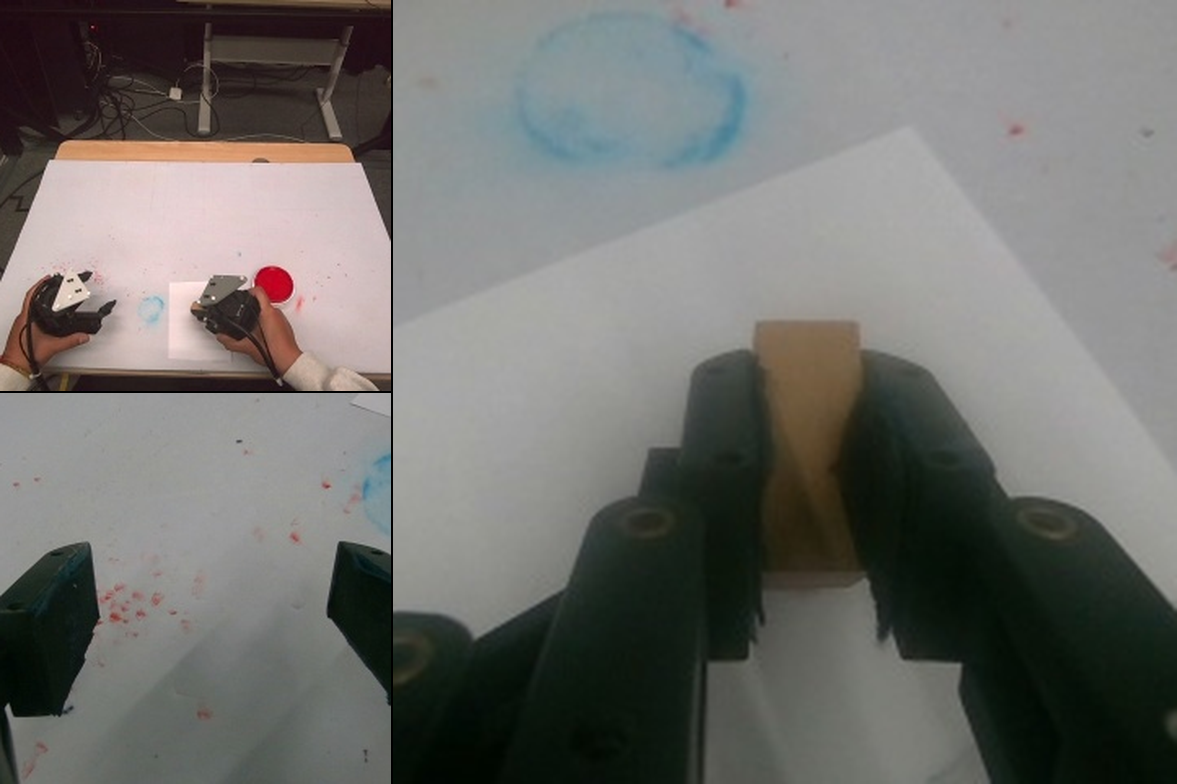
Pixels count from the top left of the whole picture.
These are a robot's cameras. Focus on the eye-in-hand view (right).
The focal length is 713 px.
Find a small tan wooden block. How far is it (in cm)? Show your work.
Position in the image: (803, 469)
Opposite edges: (807, 321), (807, 586)
Size in pixels = 586 − 321 = 265 px
Physical size ≈ 3.7 cm
Depth = focal length × physical size ÷ size in pixels = 713 × 3.7 ÷ 265 = 10.0 cm
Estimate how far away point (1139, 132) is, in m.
0.162
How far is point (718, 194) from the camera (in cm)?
14.4
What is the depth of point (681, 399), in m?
0.125
